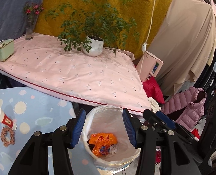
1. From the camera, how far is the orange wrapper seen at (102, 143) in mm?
409
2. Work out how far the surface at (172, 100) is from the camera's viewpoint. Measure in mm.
717
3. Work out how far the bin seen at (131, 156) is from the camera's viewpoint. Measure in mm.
252
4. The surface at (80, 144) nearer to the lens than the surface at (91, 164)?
Nope
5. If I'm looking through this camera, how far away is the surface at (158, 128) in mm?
106
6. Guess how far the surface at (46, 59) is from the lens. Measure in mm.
453
